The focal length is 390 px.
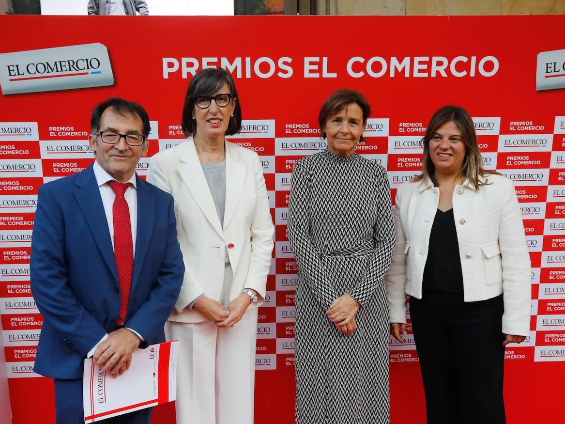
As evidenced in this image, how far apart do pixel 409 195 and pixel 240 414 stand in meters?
1.31

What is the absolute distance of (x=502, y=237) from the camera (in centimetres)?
176

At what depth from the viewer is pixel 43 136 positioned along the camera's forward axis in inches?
85.4

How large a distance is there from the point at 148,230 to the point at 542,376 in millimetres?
2522

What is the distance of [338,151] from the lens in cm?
183

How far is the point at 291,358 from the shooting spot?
239 cm

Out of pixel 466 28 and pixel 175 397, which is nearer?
pixel 175 397

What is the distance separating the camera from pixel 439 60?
2.21 meters

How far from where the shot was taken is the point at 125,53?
213cm

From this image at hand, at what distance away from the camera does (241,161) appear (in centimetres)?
182

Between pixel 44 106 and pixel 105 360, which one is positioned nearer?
pixel 105 360

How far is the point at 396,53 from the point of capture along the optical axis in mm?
2197

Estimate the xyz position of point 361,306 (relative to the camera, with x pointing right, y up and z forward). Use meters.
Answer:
(0.36, -0.43, 1.80)

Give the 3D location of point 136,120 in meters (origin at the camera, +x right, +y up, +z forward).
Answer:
(-0.55, 0.35, 1.49)

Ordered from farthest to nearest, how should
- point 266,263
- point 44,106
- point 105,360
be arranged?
point 44,106
point 266,263
point 105,360

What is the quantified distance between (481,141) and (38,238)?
226 centimetres

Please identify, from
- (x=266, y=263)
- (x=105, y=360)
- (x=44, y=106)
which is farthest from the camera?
(x=44, y=106)

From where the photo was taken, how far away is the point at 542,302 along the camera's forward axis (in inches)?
94.3

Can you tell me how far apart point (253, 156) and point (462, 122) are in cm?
95

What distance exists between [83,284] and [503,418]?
1.90 m

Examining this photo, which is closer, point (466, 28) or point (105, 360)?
point (105, 360)

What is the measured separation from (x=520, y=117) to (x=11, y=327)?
3.18 metres

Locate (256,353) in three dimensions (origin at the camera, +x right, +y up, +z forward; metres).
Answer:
(-0.16, -0.86, 2.38)
